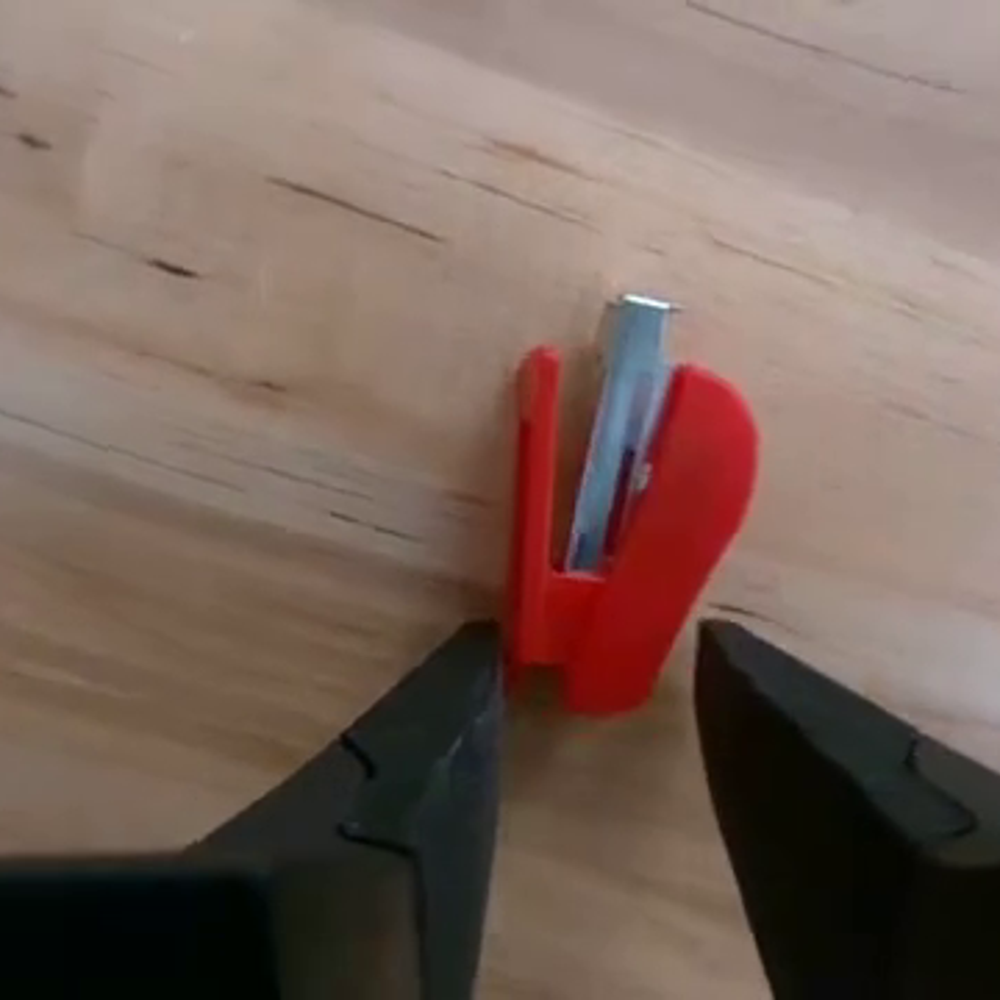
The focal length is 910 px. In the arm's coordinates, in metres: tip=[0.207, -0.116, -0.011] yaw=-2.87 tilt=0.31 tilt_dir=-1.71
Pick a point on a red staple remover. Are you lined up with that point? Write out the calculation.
Red staple remover: pixel (598, 620)
Where the gripper would land: (616, 656)
Gap right in the picture ≈ -0.003 m
Gap up in the picture ≈ 0.005 m
Picture right, in the arm's axes = (cos(yaw), sin(yaw)) = (cos(-2.87), sin(-2.87)) = (-0.963, -0.268)
Picture up, in the arm's axes = (-sin(yaw), cos(yaw)) = (0.268, -0.963)
Move = gap right · picture right + gap up · picture up = -0.003 · (-0.963, -0.268) + 0.005 · (0.268, -0.963) = (0.004, -0.004) m
Goal = tip + move = (0.207, -0.116) + (0.004, -0.004) = (0.211, -0.120) m
Distance to move = √(0.004² + (-0.004)²) = 0.006 m
Lined up (within 0.02 m)? 0.006 < 0.02, so yes
